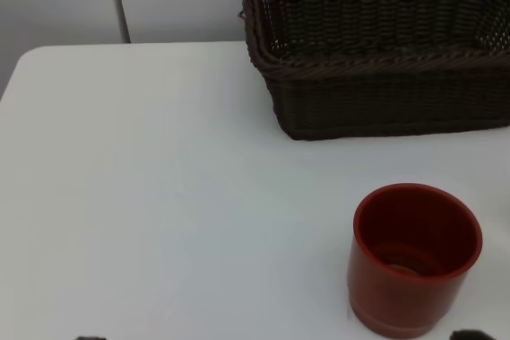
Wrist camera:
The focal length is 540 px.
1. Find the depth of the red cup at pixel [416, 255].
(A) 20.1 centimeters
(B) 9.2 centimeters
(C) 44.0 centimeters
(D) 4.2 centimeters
C
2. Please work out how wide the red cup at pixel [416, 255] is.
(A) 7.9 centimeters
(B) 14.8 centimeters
A
